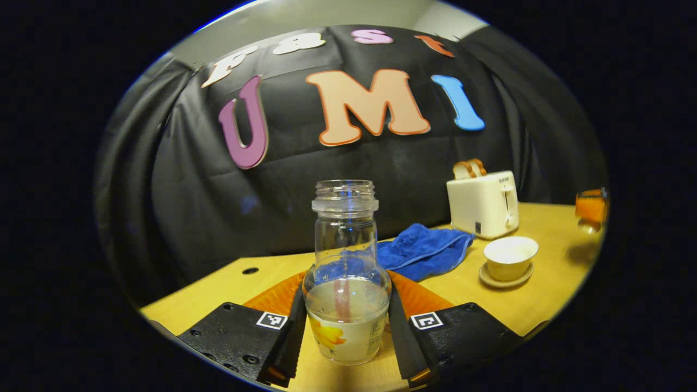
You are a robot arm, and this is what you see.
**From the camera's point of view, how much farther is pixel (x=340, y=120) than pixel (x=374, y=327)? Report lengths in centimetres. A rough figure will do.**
39 cm

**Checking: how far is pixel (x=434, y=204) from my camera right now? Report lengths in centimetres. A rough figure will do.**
52 cm

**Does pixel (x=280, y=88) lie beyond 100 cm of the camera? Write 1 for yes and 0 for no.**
0

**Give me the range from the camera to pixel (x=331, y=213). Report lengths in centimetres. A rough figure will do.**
9 cm

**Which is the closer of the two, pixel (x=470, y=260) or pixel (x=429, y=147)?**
pixel (x=470, y=260)

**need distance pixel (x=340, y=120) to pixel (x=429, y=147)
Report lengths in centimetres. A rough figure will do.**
30 cm

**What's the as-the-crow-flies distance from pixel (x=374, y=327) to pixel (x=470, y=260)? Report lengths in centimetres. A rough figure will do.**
27 cm

